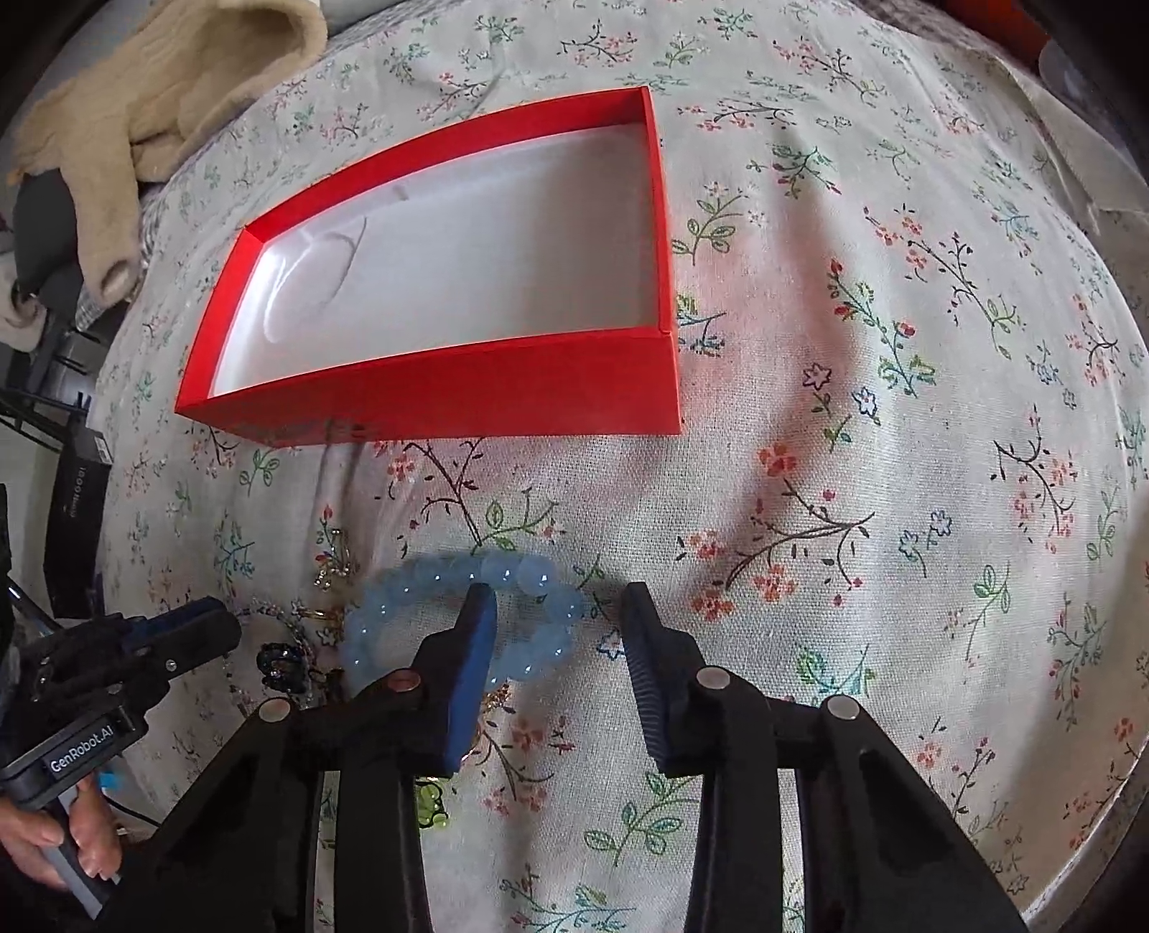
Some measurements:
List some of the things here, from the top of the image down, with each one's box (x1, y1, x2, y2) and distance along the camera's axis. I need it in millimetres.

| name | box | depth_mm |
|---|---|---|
| red box | [175, 87, 681, 446] | 108 |
| light blue bead bracelet | [339, 551, 587, 695] | 124 |

